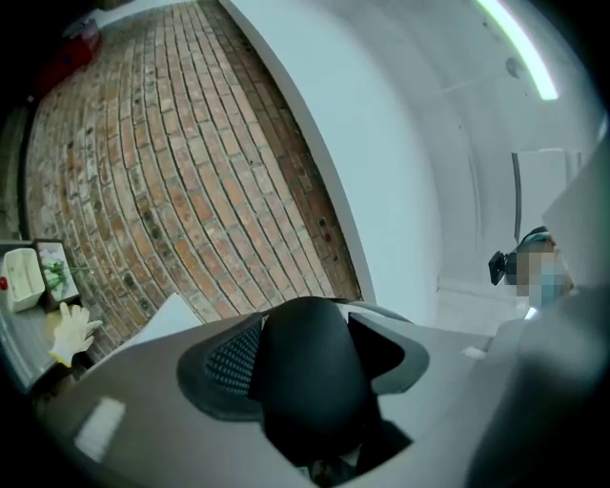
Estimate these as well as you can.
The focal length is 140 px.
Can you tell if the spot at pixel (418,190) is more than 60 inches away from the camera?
no

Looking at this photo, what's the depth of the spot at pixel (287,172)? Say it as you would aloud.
twenty-two inches

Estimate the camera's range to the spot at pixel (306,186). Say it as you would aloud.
twenty-four inches

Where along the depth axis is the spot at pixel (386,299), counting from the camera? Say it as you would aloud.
thirty-three inches

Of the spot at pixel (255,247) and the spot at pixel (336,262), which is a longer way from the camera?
the spot at pixel (336,262)

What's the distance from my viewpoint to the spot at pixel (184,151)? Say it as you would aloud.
fourteen inches

